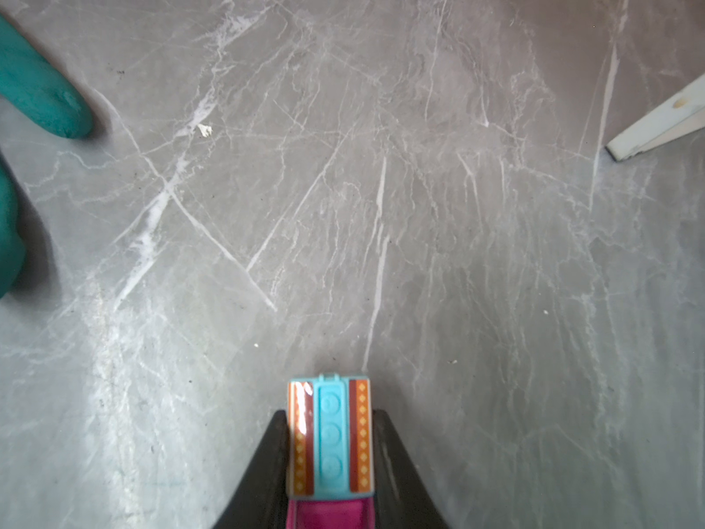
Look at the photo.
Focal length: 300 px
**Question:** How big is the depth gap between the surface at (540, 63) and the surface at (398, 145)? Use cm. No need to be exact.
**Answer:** 4 centimeters.

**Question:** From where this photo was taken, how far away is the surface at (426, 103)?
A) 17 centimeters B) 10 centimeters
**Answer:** A

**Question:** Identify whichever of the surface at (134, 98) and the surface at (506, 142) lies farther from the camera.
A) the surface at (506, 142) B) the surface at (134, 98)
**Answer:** A

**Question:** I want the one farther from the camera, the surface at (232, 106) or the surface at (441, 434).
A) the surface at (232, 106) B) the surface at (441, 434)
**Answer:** A

